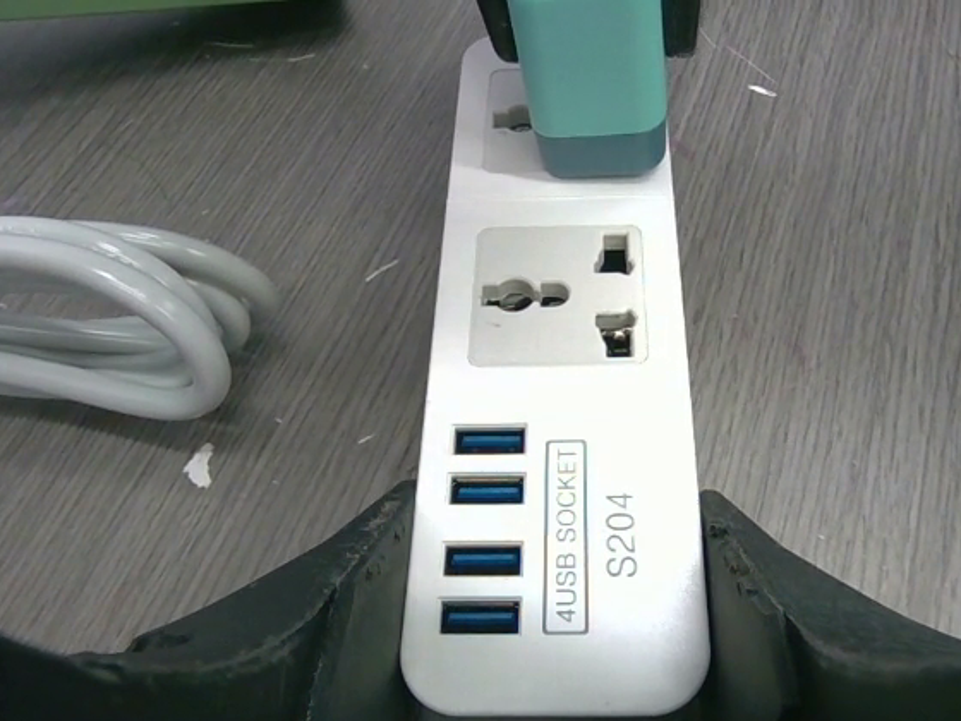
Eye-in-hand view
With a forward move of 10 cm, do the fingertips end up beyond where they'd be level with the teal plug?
yes
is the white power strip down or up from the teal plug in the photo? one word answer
down
